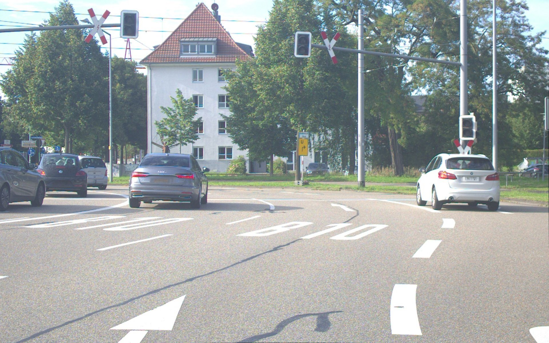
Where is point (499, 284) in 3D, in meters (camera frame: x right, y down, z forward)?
(2.65, 1.35, 11.48)

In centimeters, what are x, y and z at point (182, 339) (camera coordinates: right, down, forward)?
(-73, 139, 798)

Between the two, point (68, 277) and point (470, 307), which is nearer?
point (470, 307)

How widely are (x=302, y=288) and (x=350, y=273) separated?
148 centimetres

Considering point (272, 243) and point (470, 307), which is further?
point (272, 243)

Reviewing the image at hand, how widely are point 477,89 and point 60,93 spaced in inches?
1127

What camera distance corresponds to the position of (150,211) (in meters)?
24.7

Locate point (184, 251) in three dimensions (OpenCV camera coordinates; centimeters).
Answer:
(-132, 125, 1465)

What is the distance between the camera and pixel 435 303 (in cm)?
990

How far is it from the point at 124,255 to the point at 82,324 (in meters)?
5.33

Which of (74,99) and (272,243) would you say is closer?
(272,243)

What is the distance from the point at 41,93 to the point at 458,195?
42988mm

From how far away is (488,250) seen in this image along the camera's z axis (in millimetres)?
15485

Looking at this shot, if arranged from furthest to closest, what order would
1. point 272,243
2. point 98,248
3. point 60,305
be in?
point 272,243 > point 98,248 > point 60,305

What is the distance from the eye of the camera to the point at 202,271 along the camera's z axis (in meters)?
12.4

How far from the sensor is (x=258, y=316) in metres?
9.11

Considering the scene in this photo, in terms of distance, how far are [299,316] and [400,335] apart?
115cm

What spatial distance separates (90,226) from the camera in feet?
62.6

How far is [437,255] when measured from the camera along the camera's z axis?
1453cm

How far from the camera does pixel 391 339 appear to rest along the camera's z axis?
8.01 meters

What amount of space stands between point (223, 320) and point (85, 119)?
56142 millimetres

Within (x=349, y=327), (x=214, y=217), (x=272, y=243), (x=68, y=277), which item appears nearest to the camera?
(x=349, y=327)

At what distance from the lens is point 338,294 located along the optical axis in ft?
34.2
